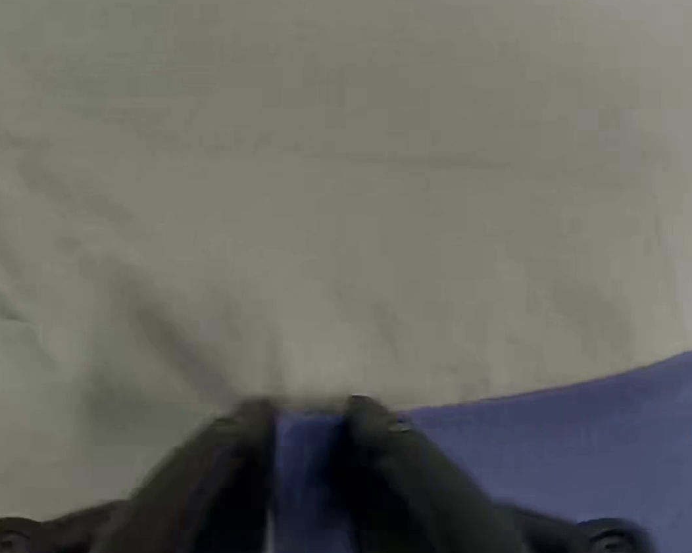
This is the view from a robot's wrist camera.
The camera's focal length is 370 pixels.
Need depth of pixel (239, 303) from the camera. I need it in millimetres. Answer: 120
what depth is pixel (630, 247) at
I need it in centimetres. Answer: 14.8
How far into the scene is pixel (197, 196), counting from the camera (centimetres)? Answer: 12.8
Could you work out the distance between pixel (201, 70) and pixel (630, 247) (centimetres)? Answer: 22.0
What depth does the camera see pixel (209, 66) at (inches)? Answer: 5.8
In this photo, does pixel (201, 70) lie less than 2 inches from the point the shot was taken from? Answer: no
